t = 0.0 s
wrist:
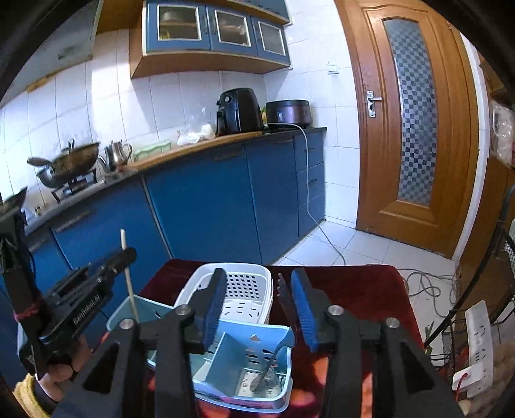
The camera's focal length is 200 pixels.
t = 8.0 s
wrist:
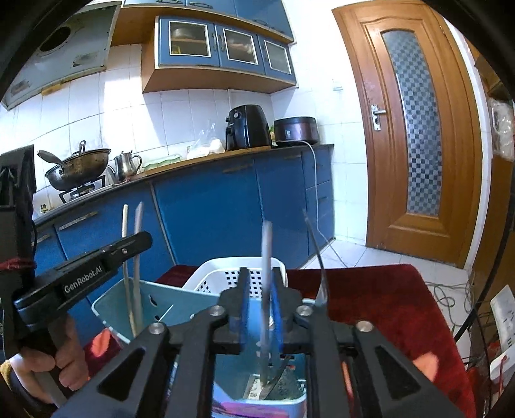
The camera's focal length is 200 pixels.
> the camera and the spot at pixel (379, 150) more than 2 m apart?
No
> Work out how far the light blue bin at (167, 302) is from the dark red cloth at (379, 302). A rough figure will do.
0.29 m
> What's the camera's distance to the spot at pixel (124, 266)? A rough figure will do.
0.17 m
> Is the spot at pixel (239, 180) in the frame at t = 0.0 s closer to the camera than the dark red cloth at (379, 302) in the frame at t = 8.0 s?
No
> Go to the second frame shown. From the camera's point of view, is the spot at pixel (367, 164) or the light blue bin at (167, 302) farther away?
The spot at pixel (367, 164)
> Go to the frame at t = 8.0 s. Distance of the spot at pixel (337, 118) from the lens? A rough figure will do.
1.20 m
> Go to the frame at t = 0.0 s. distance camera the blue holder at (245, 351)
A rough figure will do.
0.18 m
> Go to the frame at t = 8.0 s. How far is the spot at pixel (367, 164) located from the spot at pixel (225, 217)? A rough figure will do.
1.02 m
